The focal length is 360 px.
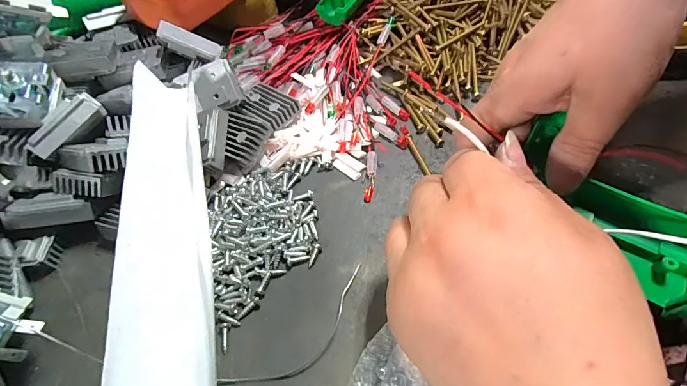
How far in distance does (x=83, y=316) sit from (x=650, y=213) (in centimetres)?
31.4

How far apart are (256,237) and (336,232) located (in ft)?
0.16

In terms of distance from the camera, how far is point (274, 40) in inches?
12.62

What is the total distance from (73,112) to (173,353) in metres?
0.16

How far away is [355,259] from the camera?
0.693 feet

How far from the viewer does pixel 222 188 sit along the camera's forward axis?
0.805ft

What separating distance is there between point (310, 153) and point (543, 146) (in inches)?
5.98

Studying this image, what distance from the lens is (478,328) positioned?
0.12m

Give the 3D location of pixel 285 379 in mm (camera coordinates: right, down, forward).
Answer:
(-28, 90, 175)

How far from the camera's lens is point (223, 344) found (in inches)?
7.26

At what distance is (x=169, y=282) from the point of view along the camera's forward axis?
17.8 centimetres

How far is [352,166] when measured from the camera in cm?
25.2

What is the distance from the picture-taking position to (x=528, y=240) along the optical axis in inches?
4.52

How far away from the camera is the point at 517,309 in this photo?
0.11m

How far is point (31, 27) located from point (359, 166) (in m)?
0.25

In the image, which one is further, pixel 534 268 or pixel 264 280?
pixel 264 280

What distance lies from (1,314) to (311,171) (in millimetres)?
171

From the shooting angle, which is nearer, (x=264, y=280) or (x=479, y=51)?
(x=264, y=280)

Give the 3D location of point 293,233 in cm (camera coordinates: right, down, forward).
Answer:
(-3.0, 2.5, 22.0)

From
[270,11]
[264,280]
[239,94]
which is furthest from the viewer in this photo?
[270,11]

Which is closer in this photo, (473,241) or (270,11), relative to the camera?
(473,241)

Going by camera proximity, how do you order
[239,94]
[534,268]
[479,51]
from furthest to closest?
[479,51] > [239,94] > [534,268]

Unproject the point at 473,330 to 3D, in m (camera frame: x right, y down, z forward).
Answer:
(0.043, 0.045, 0.119)
